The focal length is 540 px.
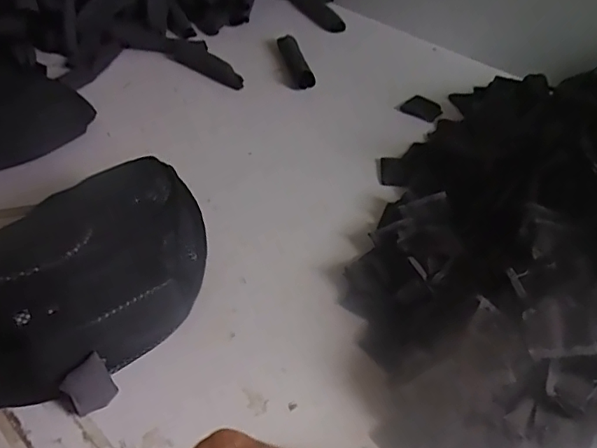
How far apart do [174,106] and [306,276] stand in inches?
17.04

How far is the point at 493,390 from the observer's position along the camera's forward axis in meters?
0.417

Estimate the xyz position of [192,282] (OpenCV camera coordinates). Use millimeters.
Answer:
(-98, 54, 499)

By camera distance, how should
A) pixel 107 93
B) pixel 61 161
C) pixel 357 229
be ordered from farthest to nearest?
pixel 107 93, pixel 61 161, pixel 357 229

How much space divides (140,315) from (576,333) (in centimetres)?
35.7

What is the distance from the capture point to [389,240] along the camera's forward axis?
548 millimetres

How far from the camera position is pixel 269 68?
876mm

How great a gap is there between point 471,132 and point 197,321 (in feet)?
1.376

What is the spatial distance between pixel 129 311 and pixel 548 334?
342 millimetres

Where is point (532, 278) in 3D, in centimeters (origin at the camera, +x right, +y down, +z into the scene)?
(19.9, 4.7, 46.0)

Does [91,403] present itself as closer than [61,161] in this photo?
Yes

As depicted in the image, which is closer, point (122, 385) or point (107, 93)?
point (122, 385)

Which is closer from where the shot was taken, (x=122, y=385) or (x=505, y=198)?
(x=122, y=385)

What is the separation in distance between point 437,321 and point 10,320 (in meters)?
0.339

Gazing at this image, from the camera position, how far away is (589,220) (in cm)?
49.2

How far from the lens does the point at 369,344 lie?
481 mm

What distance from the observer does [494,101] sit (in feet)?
2.328

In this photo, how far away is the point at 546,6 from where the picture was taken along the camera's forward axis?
117.3 cm

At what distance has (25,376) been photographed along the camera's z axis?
428 mm

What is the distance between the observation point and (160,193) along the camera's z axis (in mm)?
483

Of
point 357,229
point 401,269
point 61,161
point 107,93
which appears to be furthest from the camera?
point 107,93

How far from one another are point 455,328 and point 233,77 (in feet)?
1.811

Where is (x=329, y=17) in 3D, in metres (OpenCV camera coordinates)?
(0.057, -0.374, 0.976)
